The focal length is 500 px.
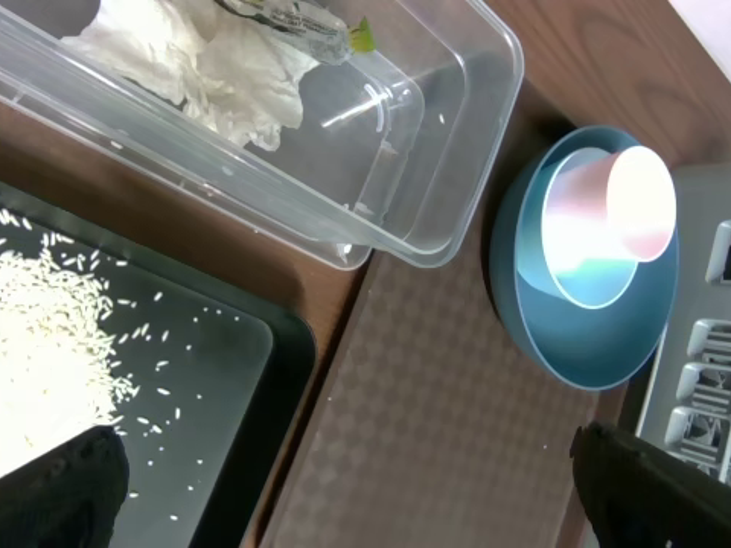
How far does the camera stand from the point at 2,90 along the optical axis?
22.3 cm

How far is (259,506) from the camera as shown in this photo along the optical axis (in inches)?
11.01

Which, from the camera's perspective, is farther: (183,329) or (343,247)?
(343,247)

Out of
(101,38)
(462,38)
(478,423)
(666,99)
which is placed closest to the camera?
(101,38)

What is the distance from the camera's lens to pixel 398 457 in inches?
13.74

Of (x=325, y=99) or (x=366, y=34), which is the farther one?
(x=325, y=99)

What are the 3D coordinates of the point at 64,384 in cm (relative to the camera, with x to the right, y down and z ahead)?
(-15.1, 5.5, 24.1)

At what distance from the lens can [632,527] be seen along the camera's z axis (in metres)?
0.083

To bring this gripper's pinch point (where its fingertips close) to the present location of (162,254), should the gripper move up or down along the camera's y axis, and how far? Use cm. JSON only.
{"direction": "up", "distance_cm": 4.4}

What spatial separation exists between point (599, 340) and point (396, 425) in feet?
0.648

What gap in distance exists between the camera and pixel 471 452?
1.263 ft

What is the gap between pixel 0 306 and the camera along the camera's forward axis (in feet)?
0.740

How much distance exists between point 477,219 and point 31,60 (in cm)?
29.3

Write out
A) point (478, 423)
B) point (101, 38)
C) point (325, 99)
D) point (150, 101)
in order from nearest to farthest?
point (150, 101), point (101, 38), point (325, 99), point (478, 423)

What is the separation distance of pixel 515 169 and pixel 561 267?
0.305ft

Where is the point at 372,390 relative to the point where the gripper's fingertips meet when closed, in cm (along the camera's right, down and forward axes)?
(0.9, 4.5, 24.1)

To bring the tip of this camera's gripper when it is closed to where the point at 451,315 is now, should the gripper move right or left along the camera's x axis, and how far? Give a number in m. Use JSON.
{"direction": "right", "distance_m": 0.068}

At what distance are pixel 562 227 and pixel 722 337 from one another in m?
0.204

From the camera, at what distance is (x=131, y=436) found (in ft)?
0.846

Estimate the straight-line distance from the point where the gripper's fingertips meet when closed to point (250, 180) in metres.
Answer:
0.157

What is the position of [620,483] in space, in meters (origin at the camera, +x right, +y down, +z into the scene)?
(0.042, 0.034, 0.082)

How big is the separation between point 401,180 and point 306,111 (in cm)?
7.2

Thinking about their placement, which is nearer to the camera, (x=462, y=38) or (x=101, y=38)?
(x=101, y=38)

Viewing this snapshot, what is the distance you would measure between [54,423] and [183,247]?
11.0 centimetres

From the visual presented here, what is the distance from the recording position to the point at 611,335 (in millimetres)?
427

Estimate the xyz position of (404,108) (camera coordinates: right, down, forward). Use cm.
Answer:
(2.5, -10.9, 32.9)

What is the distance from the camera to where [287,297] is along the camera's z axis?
0.995 feet
